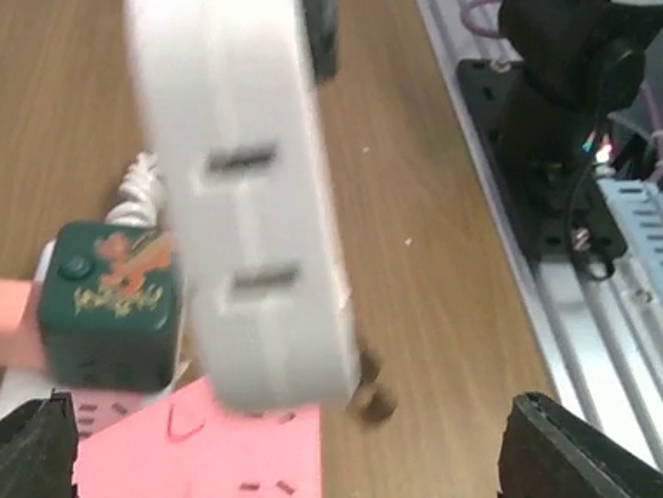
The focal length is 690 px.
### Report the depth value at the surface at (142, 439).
0.277 meters

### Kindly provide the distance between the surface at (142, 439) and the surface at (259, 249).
0.233 meters

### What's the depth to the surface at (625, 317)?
0.435 meters

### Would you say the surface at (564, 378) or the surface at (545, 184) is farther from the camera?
the surface at (545, 184)

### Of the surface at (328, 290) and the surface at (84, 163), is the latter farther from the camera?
yep

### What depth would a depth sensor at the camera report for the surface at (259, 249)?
0.068 meters

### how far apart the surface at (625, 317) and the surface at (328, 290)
0.409 meters

